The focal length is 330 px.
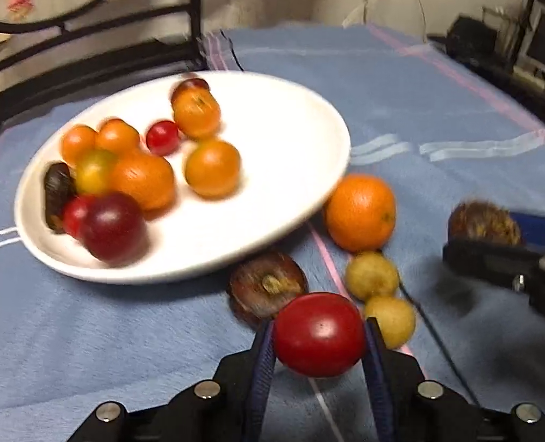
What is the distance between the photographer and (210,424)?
0.220 ft

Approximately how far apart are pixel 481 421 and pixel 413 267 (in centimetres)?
13.5

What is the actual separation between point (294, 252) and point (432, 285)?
8.5 cm

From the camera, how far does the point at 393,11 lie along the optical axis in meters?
1.027

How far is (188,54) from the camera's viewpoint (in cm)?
37.8

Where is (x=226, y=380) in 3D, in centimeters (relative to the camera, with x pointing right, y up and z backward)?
(-1.4, -4.4, -8.4)

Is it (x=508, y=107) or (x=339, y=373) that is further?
(x=508, y=107)

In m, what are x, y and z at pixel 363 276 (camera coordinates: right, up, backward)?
(0.045, -0.028, -0.159)

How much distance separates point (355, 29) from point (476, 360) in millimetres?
682

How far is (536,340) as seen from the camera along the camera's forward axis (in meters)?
0.142

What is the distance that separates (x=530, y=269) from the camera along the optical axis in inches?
3.61

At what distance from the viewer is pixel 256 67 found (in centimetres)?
42.9

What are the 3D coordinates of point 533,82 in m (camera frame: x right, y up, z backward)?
(0.860, 0.503, -0.790)

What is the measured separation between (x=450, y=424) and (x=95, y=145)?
0.910 feet

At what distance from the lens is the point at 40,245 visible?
163 mm

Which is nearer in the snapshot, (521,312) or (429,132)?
(521,312)

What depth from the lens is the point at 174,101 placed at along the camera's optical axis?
0.857ft

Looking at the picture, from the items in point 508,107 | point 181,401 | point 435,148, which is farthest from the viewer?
point 508,107

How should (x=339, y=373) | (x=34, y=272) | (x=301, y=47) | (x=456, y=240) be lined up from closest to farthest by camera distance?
(x=339, y=373), (x=456, y=240), (x=34, y=272), (x=301, y=47)

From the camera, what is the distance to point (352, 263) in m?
0.167

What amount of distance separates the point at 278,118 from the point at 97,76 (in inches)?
10.11

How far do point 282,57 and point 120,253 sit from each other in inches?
16.16

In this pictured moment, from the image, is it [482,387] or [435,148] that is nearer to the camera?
[482,387]
